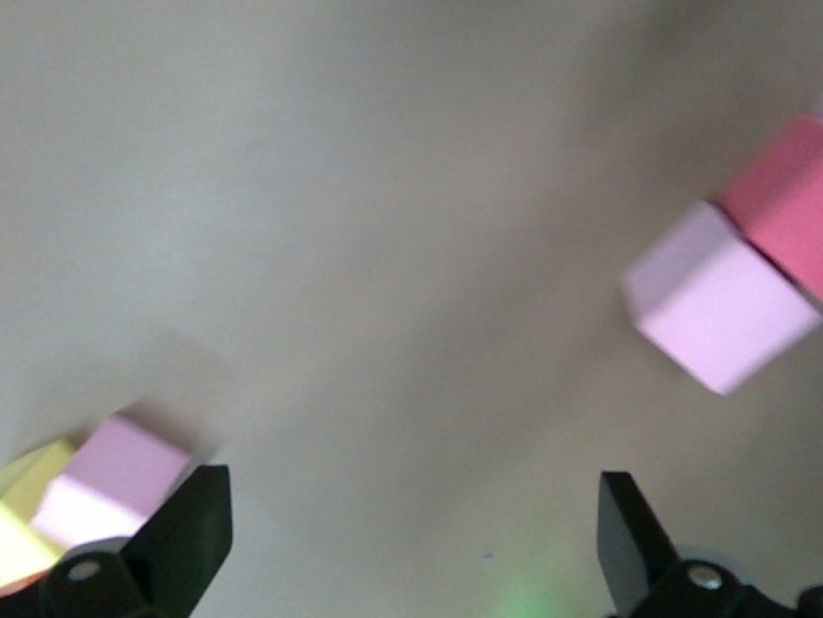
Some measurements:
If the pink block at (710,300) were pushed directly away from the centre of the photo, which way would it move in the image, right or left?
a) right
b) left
a)
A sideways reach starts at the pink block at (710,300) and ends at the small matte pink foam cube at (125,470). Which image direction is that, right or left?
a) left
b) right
a)
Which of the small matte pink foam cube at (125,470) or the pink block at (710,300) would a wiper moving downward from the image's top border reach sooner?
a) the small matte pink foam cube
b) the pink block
b)
